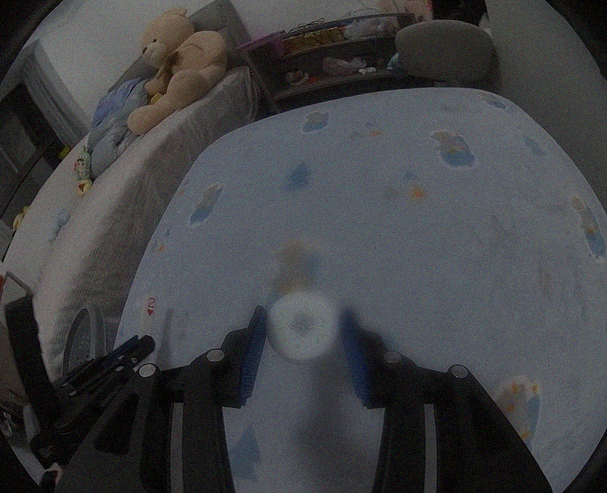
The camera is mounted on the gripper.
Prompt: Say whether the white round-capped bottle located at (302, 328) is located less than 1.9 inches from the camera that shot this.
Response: Nope.

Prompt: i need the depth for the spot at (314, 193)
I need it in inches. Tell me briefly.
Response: Looks like 9.9 inches.

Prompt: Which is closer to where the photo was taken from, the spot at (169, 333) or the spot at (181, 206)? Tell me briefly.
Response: Looks like the spot at (169, 333).

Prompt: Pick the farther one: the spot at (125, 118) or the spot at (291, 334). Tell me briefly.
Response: The spot at (125, 118) is farther.

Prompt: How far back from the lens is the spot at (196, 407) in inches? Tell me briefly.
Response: Maybe 2.0 inches.

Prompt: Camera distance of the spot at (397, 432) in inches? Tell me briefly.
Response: The depth is 1.7 inches.

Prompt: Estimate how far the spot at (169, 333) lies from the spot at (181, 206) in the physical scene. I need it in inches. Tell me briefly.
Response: Estimated: 8.9 inches.

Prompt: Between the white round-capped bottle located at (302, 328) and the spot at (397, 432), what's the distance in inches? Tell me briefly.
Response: My estimate is 3.0 inches.

